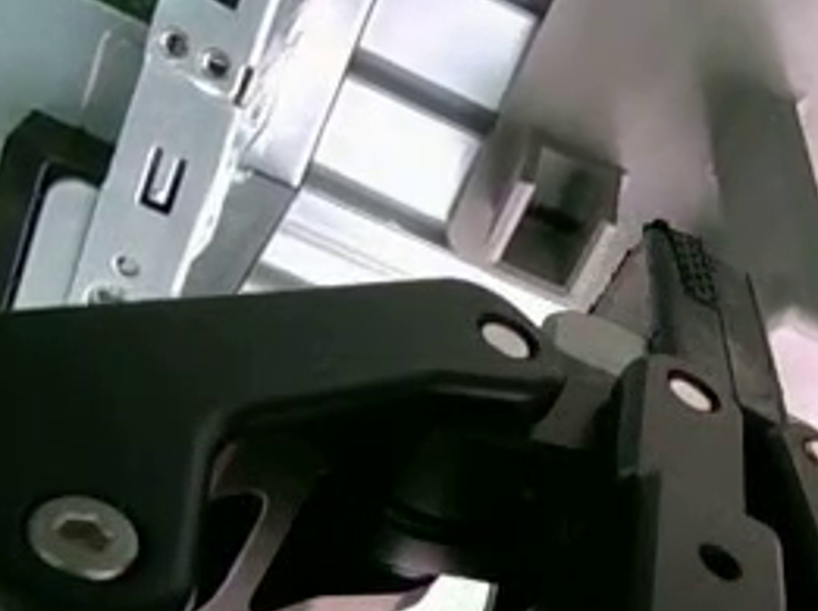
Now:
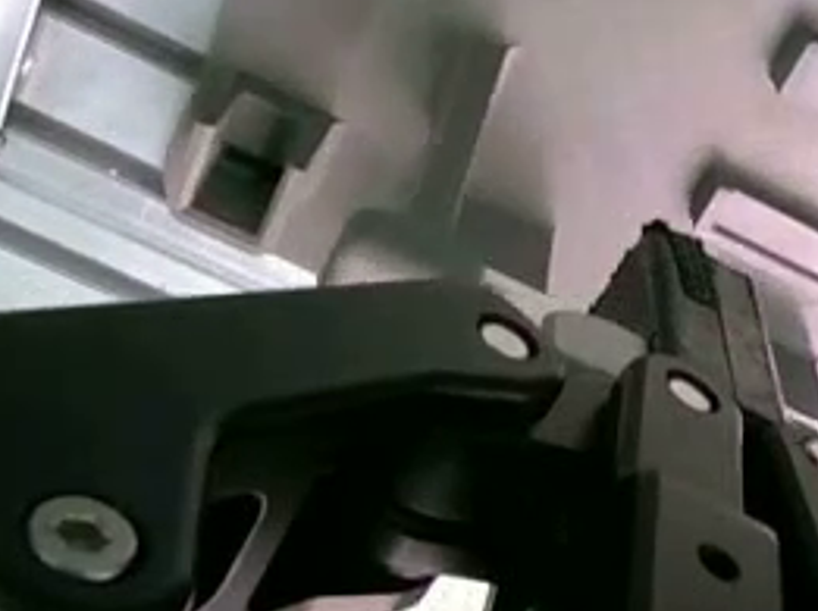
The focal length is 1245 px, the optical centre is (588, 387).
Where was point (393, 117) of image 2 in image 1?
[676, 167]
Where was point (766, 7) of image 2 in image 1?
out of view
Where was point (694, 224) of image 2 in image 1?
out of view
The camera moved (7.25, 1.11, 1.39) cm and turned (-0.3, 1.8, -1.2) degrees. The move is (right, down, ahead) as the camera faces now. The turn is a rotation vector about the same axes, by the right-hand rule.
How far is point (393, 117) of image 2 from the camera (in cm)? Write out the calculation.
In image 1: (676, 167)
Lens distortion: small
Corrected for the turn = (676, 167) rotated by (0.3, -1.8, 1.2) degrees = (641, 162)
Parallax in x = 641 - 393 = 248 px
Pixels from centre = 641 - 588 = 53 px
Depth = (focal length × move right - pixels from centre × move ahead) / parallax = (1245 × 7.25 - 53 × 1.39) / 248 = (9026.25 - 73.67) / 248 = 8952.58 / 248 = 36.1 cm
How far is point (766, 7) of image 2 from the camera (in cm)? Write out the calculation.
In image 1: out of view, so can't triangulate
Depth by eye ≈ 33.6 cm
